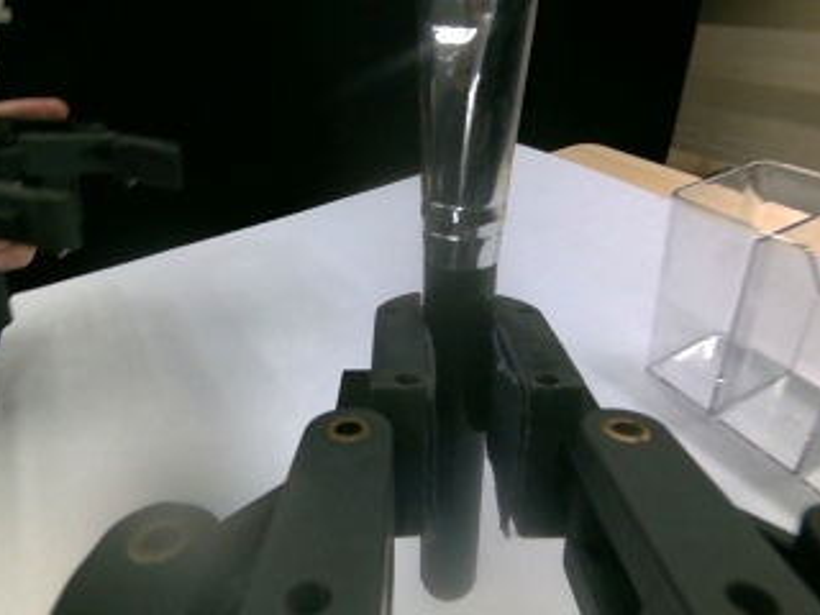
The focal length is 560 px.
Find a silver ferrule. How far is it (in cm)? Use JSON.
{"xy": [498, 44], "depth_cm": 6.4}
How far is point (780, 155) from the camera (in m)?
1.350
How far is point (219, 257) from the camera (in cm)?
45.8
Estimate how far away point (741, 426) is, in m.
0.246
